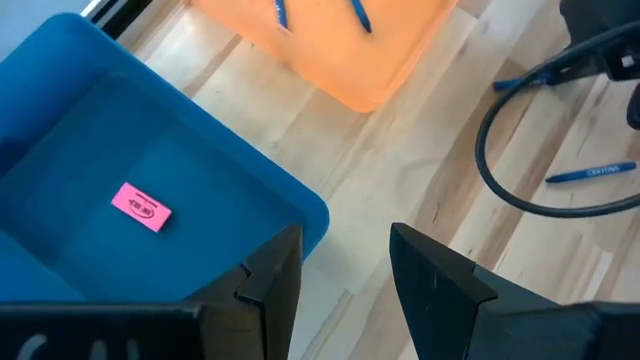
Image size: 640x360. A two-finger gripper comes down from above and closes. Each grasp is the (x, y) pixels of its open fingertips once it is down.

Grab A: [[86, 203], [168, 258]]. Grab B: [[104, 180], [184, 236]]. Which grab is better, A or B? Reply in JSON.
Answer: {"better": "B", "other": "misses"}

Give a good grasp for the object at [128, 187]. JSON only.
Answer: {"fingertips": [[129, 229], [160, 186]]}

